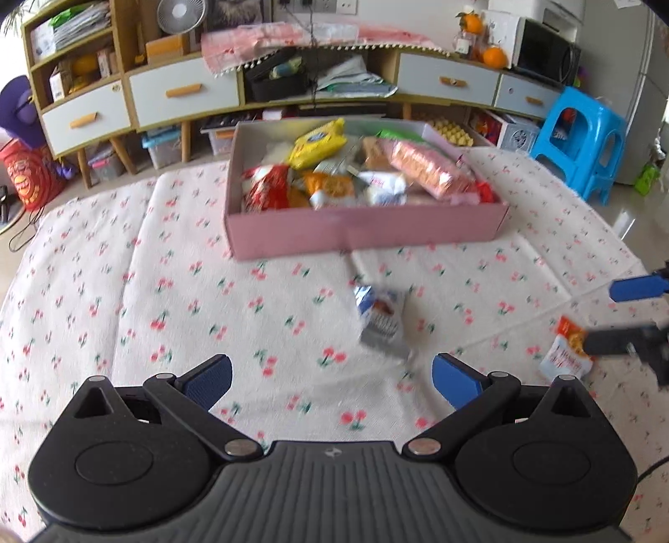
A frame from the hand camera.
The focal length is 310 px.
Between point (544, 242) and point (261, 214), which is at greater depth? Point (544, 242)
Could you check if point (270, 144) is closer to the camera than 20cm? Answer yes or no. No
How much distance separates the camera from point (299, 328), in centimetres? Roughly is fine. 20cm
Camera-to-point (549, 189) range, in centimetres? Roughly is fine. 36cm
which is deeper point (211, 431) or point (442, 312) Point (442, 312)
